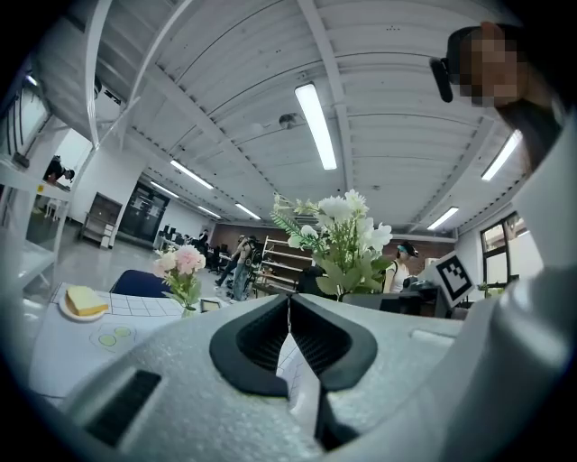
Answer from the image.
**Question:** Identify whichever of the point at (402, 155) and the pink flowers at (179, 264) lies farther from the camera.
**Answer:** the point at (402, 155)

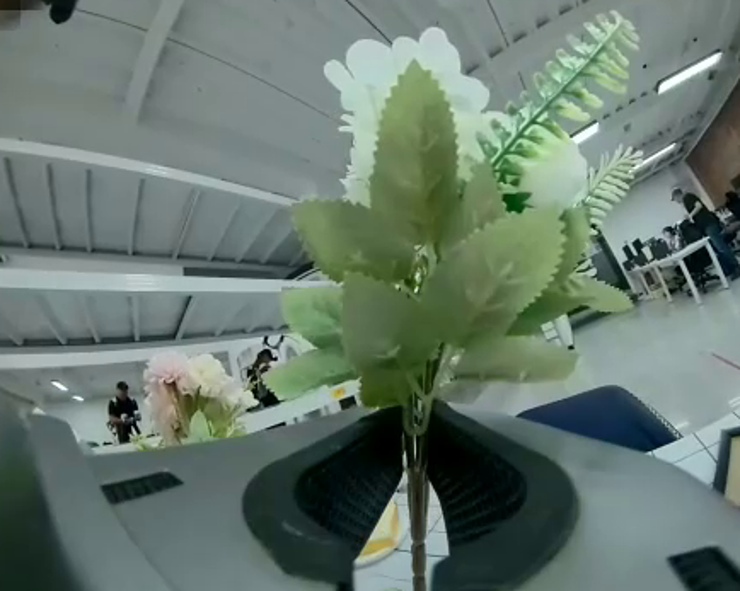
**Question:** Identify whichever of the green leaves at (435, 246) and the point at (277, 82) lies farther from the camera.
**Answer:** the point at (277, 82)

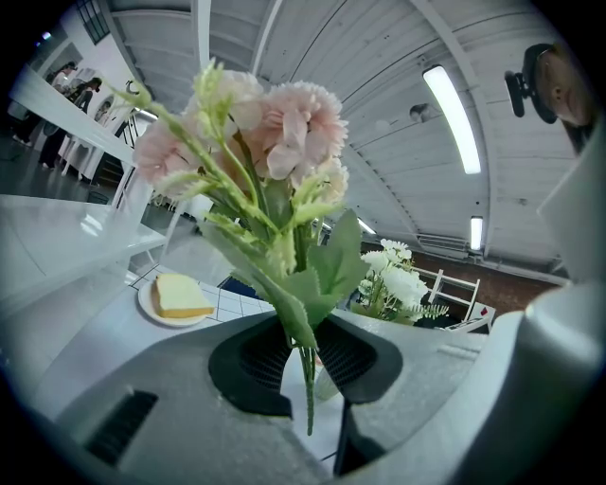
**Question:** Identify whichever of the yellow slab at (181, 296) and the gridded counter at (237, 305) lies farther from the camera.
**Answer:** the gridded counter

